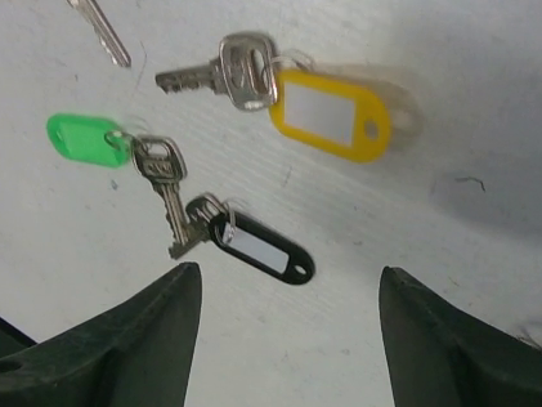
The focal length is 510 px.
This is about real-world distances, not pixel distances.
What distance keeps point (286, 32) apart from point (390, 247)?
0.272 ft

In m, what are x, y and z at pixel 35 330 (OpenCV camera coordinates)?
(-0.182, 0.098, 0.399)

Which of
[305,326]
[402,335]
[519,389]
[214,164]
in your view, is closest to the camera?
[519,389]

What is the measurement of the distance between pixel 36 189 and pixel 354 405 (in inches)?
7.91

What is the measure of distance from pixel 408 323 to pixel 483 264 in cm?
7.3

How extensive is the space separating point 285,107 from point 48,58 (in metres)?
0.11

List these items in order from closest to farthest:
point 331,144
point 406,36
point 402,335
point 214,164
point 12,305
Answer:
point 402,335 → point 406,36 → point 331,144 → point 214,164 → point 12,305

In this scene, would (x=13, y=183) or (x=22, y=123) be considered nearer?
(x=22, y=123)

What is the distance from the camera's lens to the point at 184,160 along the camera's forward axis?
0.21 m

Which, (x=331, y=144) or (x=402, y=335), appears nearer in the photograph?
(x=402, y=335)

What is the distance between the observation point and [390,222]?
17.6 cm

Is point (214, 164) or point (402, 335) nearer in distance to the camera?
point (402, 335)

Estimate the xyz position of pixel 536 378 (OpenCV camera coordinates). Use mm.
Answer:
(33, 22, 61)

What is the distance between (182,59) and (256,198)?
5.9 cm

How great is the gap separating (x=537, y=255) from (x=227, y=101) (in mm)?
116

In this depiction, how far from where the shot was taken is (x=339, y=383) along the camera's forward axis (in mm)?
244

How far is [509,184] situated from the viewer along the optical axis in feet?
0.48

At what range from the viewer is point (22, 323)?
0.40 meters

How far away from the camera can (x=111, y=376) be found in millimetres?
77

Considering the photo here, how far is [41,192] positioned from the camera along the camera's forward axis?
278 mm

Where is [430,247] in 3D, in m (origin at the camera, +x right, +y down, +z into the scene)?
(0.056, 0.015, 0.173)

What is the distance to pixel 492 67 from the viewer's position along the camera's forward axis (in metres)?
0.13

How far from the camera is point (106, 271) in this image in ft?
0.96
